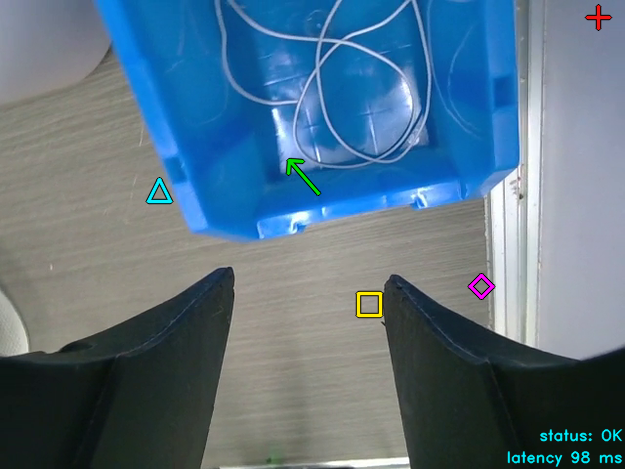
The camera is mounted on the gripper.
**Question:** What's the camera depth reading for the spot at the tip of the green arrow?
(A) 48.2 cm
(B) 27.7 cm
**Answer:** (B) 27.7 cm

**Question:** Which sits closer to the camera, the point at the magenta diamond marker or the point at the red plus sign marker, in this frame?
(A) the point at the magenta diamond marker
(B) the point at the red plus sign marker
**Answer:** (B) the point at the red plus sign marker

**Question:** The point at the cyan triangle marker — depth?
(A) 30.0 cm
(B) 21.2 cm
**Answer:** (A) 30.0 cm

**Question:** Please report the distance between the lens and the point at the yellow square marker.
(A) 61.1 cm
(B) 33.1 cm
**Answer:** (B) 33.1 cm

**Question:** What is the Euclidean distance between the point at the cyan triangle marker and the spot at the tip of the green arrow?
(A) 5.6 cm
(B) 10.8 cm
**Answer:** (B) 10.8 cm

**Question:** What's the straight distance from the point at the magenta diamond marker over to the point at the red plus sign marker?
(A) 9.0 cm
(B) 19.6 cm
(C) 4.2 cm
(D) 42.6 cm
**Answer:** (B) 19.6 cm

